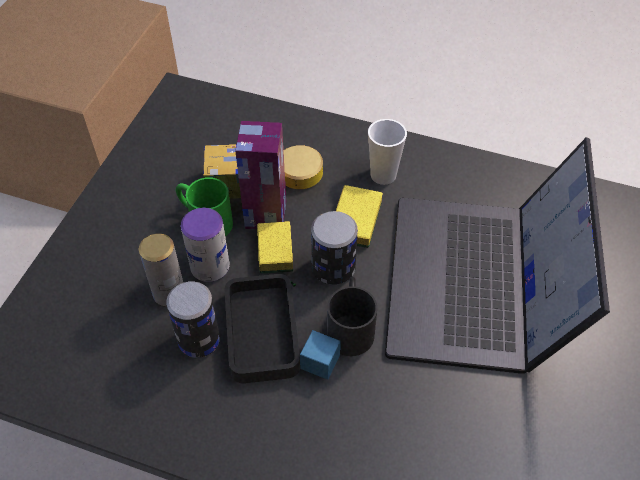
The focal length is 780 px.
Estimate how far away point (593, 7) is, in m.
3.23
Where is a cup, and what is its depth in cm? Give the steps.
Location: (385, 154)
Edge pixels: (387, 119), (387, 183)
Span in pixels = 183 − 119 = 64 px
Physical span ≈ 11.7 cm
Distance = focal length × physical span / span in pixels = 780 × 11.7 / 64 = 142.6 cm
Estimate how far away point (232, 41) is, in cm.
310.5
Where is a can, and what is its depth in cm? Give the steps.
Location: (193, 319)
Edge pixels: (172, 323), (215, 315)
Span in pixels = √((215 − 172)² + (323 − 315)²) = 44 px
Physical span ≈ 6.4 cm
Distance = focal length × physical span / span in pixels = 780 × 6.4 / 44 = 113.5 cm
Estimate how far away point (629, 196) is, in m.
1.42
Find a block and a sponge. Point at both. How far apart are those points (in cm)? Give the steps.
Block: pixel (320, 354), depth ≈ 117.1 cm
Sponge: pixel (275, 247), depth ≈ 131.2 cm
Offset across the image ≈ 17.6 cm
Depth offset = 131.2 − 117.1 = 14.1 cm
Straight-line distance = √(offset across the image² + depth offset²) = √(17.6² + 14.1²) = 22.6 cm
